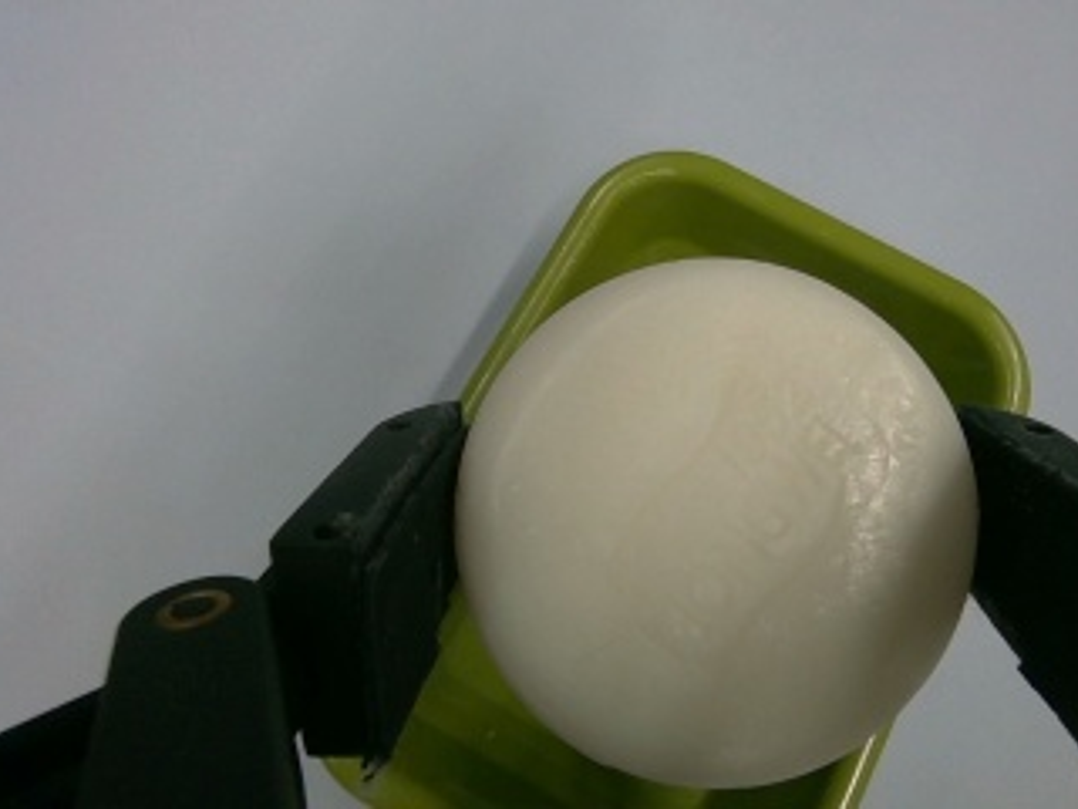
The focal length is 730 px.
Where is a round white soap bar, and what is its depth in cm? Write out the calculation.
Pixel: (715, 500)
Edges: (459, 524), (975, 524)
Size in pixels = 975 - 459 = 516 px
Actual size: about 5.9 cm
Depth = focal length * actual size / size in pixels = 730 * 5.9 / 516 = 8.3 cm
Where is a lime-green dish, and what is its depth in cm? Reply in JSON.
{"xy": [675, 207], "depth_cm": 15.3}
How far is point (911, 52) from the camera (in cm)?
19.8
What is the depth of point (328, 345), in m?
0.170
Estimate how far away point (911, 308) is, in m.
0.148
